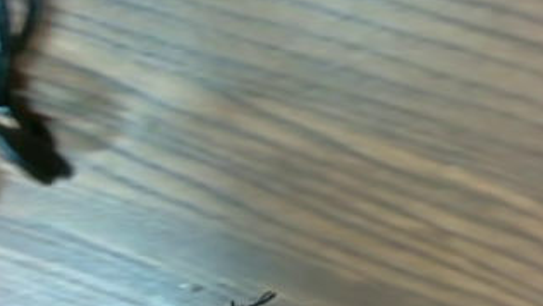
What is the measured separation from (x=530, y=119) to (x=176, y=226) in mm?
136

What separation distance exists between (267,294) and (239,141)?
62 mm

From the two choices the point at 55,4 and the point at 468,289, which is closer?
the point at 55,4

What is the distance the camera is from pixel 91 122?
0.646 feet

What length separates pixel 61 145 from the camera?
0.651 ft

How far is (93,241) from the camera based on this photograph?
0.687 ft

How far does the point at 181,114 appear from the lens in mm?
197

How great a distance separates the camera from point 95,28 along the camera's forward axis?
188 mm

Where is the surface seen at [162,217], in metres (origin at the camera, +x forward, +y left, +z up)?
(0.208, 0.041, -0.024)

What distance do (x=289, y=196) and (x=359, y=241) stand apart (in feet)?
0.108

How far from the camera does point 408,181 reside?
209 mm

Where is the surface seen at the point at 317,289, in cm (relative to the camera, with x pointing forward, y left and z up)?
(21.9, -1.8, -5.3)

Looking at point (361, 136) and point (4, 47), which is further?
point (361, 136)

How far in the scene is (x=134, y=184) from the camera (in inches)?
8.02

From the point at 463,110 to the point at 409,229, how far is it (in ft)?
0.160

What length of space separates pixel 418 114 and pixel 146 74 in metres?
0.098

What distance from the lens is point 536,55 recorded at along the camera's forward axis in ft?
0.650

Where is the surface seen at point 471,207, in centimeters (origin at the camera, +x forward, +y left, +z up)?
(21.3, -7.6, -2.0)

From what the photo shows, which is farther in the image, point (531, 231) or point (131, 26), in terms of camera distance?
point (531, 231)

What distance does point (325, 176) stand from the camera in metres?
0.207
